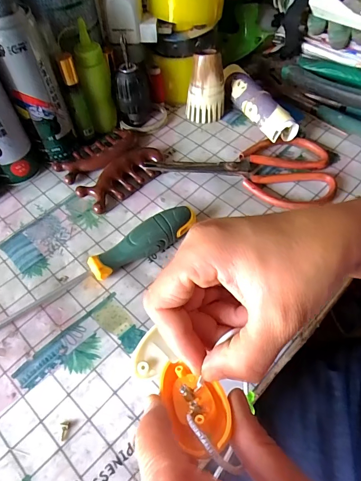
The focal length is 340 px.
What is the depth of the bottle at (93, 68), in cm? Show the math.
Edge pixels: (80, 17), (108, 132)
Physical size ≈ 13.7 cm
Size in pixels = sqrt((108 - 80)^2 + (132 - 17)^2) = 118 px
Distance = focal length * physical size / size in pixels = 340 * 13.7 / 118 = 39.5 cm
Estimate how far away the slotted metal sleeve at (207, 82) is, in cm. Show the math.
Edge pixels: (208, 49), (203, 124)
Physical size ≈ 9.2 cm
Size in pixels = sqrt((208 - 203)^2 + (124 - 49)^2) = 75 px
Distance = focal length * physical size / size in pixels = 340 * 9.2 / 75 = 41.7 cm
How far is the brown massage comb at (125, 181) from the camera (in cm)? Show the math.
Edge pixels: (93, 207), (163, 154)
Physical size ≈ 9.8 cm
Size in pixels = sqrt((163 - 93)^2 + (207 - 154)^2) = 88 px
Distance = focal length * physical size / size in pixels = 340 * 9.8 / 88 = 37.9 cm
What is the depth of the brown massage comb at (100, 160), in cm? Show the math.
Edge pixels: (57, 172), (134, 131)
Physical size ≈ 10.2 cm
Size in pixels = sqrt((134 - 57)^2 + (172 - 131)^2) = 87 px
Distance = focal length * physical size / size in pixels = 340 * 10.2 / 87 = 39.9 cm
